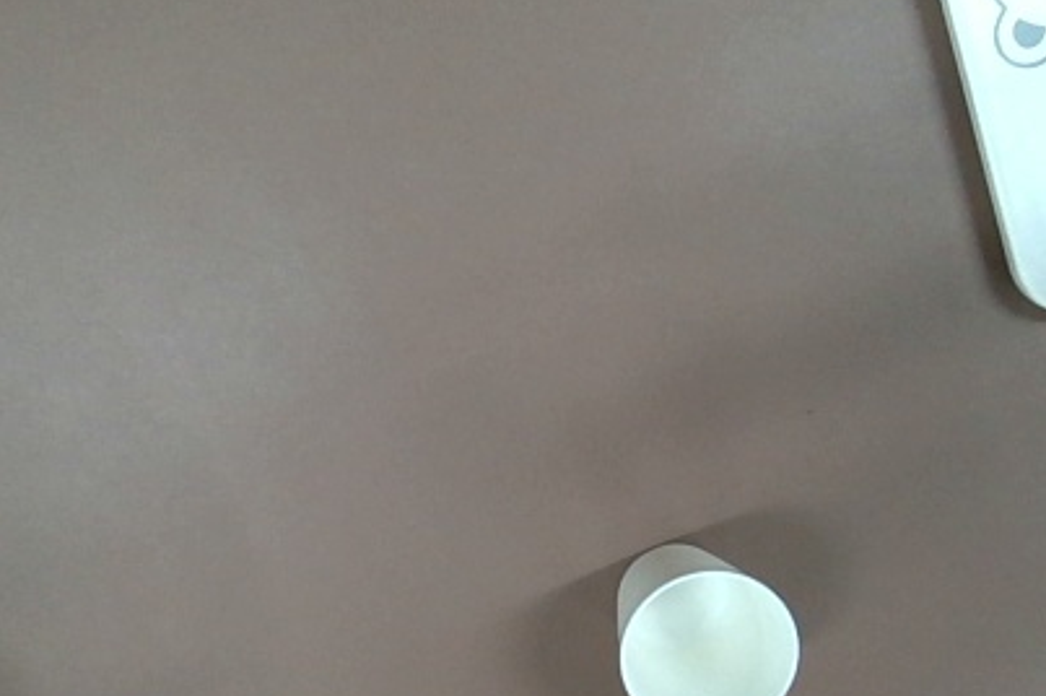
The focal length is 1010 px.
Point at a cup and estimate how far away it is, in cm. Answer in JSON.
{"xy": [735, 627], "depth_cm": 47.6}
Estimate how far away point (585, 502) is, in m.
0.50
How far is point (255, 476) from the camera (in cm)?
49.7
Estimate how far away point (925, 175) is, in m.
0.47
